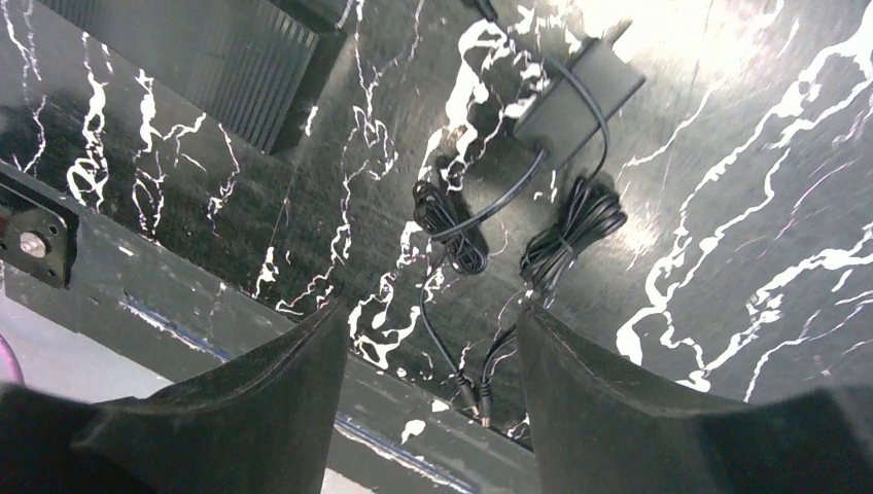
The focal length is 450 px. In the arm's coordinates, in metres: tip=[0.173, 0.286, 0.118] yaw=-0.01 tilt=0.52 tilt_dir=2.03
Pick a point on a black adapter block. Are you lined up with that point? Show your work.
Black adapter block: pixel (559, 122)
Going straight down, the gripper lands at: (460, 221)
Error right in the picture ≈ 0.042 m
Error up in the picture ≈ 0.051 m
Picture right, in the arm's axes = (cos(yaw), sin(yaw)) = (cos(-0.01), sin(-0.01)) = (1.000, -0.010)
Picture up, in the arm's axes = (-sin(yaw), cos(yaw)) = (0.010, 1.000)
Move = error right × picture right + error up × picture up = 0.042 × (1.000, -0.010) + 0.051 × (0.010, 1.000) = (0.043, 0.051) m
New position = tip + move = (0.173, 0.286) + (0.043, 0.051) = (0.216, 0.337) m
Distance to move = √(0.043² + 0.051²) = 0.067 m
Lined up (within 0.02 m)? 0.067 ≥ 0.02, so no
